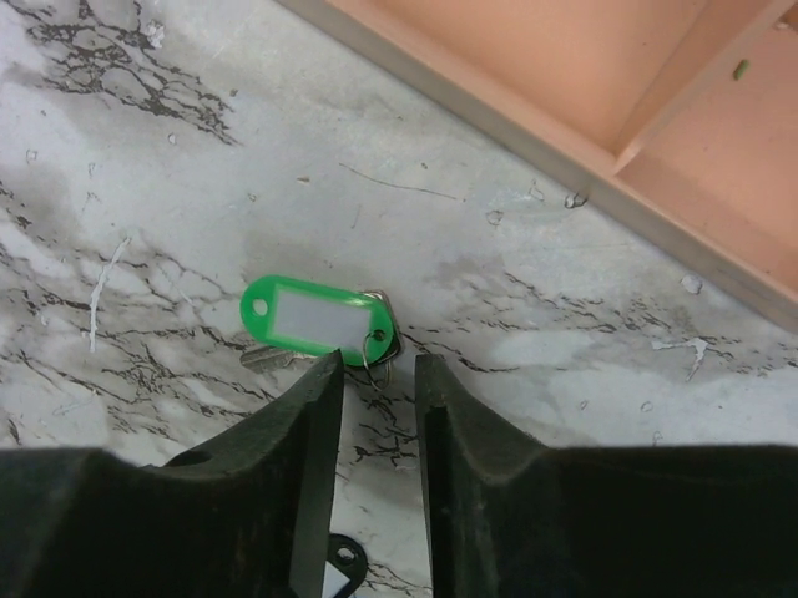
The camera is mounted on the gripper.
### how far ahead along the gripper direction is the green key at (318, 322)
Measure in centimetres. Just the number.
1.2

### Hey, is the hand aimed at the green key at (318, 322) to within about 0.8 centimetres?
No.

